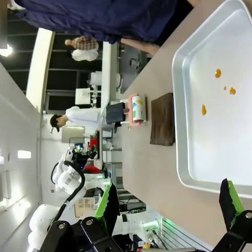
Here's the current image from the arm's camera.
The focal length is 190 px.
depth to the point at <176, 210> = 0.50 m
depth to the metal tray at <243, 142> = 0.29 m
nearer item, the point at <81, 85> vs the point at <26, 74> = the point at <26, 74>
lens-to-point at <43, 190> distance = 5.18 m
direct distance the metal tray at <243, 142>–the point at <16, 23> = 6.69 m
farther from viewpoint the point at <22, 162> vs the point at <183, 82> = the point at <22, 162>
